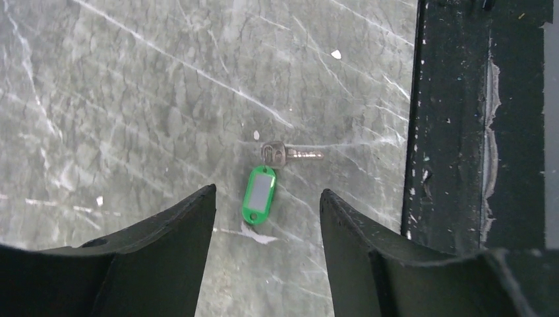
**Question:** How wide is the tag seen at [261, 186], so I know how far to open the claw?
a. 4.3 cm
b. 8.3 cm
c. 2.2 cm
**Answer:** c.

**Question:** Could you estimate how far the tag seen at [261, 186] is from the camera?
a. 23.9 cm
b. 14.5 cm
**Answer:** a.

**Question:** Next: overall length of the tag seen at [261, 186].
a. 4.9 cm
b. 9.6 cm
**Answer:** a.

